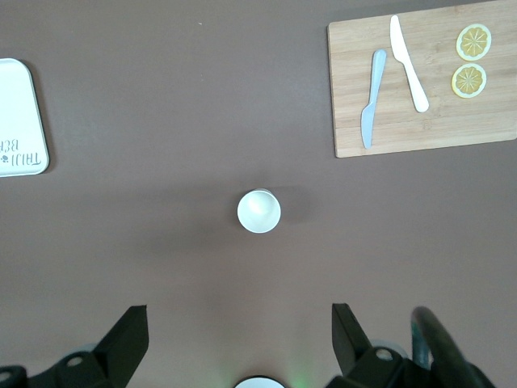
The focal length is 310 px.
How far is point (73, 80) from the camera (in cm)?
59.8
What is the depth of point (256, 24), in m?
0.56
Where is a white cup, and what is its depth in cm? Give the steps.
Location: (259, 212)
Endpoints: (244, 196), (275, 227)
Span in pixels = sqrt((275 - 244)^2 + (227 - 196)^2) = 44 px
True span ≈ 7.9 cm
Distance = focal length * true span / span in pixels = 310 * 7.9 / 44 = 55.7 cm
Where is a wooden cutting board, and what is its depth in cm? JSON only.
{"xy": [455, 120], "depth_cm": 57.2}
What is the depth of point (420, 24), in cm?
54.4
